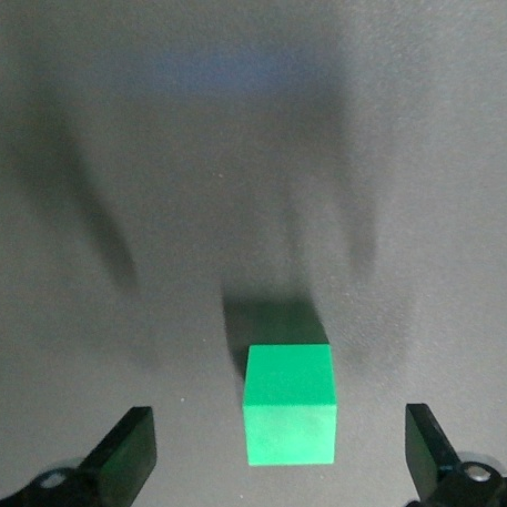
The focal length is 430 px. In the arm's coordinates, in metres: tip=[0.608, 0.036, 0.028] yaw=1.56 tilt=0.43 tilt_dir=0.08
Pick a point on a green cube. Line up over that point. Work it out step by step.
Green cube: pixel (291, 403)
Where the gripper would land: (281, 432)
Error right in the image ≈ 0.005 m
Error up in the image ≈ 0.014 m
Image right, in the arm's axes = (cos(yaw), sin(yaw)) = (cos(1.56), sin(1.56)) = (0.011, 1.000)
Image up, in the arm's axes = (-sin(yaw), cos(yaw)) = (-1.000, 0.011)
Move = error right * image right + error up * image up = 0.005 * (0.011, 1.000) + 0.014 * (-1.000, 0.011) = (-0.014, 0.005) m
Goal = tip + move = (0.608, 0.036) + (-0.014, 0.005) = (0.594, 0.041) m
Distance to move = sqrt((-0.014)^2 + 0.005^2) = 0.015 m
Lined up before moving (within 0.02 m)? 0.015 < 0.02, so yes
